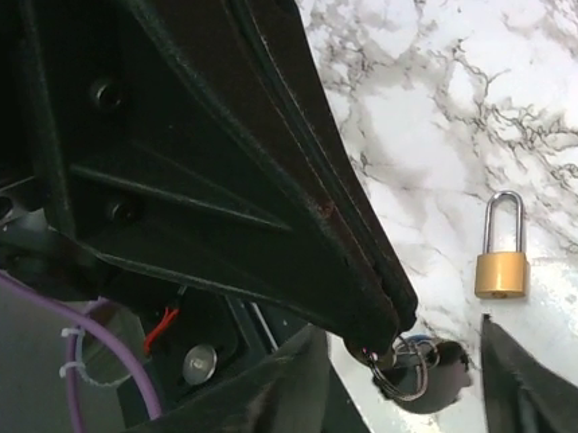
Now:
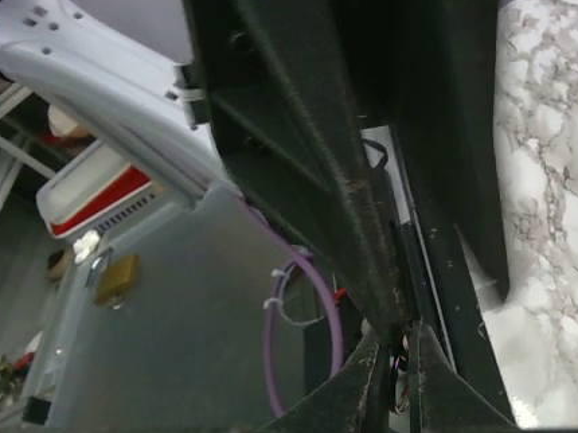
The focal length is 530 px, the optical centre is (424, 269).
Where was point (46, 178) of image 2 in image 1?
out of view
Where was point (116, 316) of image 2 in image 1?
out of view
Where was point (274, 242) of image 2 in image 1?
[56, 296]
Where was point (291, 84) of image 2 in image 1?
moved
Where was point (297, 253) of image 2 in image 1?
[87, 304]
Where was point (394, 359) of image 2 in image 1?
on the gripper
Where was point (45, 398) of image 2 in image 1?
out of view
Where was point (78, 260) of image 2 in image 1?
out of view
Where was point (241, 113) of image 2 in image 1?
moved
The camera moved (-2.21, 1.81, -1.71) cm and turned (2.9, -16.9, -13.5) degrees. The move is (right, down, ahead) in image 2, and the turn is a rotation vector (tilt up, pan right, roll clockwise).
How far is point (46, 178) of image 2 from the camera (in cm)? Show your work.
Match in image 1: out of view, so can't triangulate
Estimated depth ~ 231.6 cm
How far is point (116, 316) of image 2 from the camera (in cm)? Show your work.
Match in image 1: out of view, so can't triangulate
Estimated depth ~ 66.3 cm
